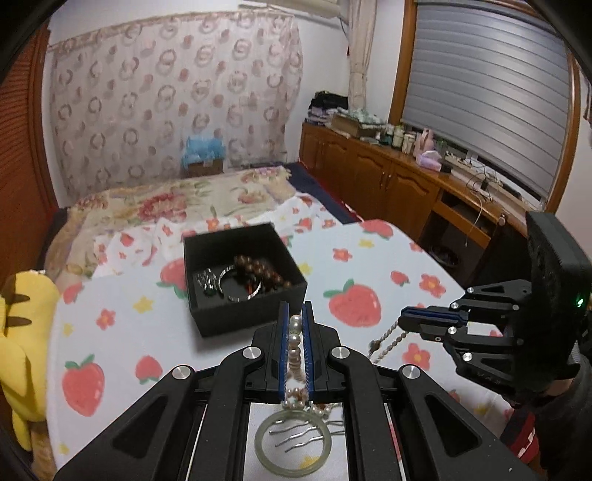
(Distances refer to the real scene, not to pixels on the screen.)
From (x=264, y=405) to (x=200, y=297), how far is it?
16.0 cm

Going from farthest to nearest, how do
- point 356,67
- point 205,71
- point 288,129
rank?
point 288,129 > point 356,67 > point 205,71

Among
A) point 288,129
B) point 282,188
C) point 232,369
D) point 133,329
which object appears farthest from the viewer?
point 288,129

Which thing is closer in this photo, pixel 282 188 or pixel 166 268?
pixel 166 268

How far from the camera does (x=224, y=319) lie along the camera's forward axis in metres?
0.227

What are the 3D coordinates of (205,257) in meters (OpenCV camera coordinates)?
(-0.130, 0.008, 0.311)

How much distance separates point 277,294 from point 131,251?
2.403 ft

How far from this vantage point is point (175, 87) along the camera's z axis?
1.293 metres

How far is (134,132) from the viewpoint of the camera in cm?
132.7

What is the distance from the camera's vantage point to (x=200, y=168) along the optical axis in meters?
1.634

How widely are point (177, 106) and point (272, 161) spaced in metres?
1.058

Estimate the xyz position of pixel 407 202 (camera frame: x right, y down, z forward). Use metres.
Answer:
(0.711, -0.318, 1.307)

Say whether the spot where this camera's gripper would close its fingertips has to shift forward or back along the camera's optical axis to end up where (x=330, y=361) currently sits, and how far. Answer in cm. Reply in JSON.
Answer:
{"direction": "back", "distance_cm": 5.4}

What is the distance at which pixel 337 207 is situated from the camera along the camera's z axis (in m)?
1.112

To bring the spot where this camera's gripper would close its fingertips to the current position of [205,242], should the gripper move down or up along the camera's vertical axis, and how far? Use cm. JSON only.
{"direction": "up", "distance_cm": 4.7}

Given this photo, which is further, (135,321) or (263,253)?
(263,253)

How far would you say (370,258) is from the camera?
1.265 ft

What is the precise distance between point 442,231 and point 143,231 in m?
1.796

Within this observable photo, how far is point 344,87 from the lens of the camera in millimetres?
1876

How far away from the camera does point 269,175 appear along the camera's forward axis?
1343 millimetres

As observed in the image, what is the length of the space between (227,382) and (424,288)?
369 mm

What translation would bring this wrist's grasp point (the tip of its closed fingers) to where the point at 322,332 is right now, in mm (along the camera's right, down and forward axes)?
(12, 0, -36)

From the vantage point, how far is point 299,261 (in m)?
0.359

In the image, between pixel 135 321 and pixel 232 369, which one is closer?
pixel 232 369

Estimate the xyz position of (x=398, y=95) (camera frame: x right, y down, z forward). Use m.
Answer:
(0.877, -1.343, 1.462)

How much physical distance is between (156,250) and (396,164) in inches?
55.57

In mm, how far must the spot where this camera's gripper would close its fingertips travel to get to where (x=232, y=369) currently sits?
65
